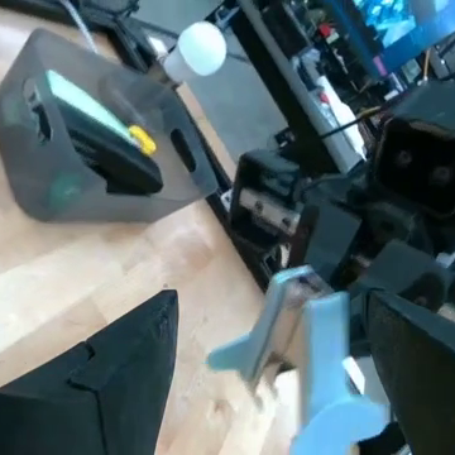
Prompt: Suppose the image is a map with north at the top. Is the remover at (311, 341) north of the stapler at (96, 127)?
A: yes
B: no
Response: B

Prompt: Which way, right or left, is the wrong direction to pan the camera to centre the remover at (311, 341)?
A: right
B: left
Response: B

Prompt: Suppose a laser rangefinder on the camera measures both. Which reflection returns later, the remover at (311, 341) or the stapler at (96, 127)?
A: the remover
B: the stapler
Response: B

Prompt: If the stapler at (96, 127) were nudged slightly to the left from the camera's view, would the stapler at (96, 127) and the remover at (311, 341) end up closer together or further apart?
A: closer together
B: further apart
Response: B

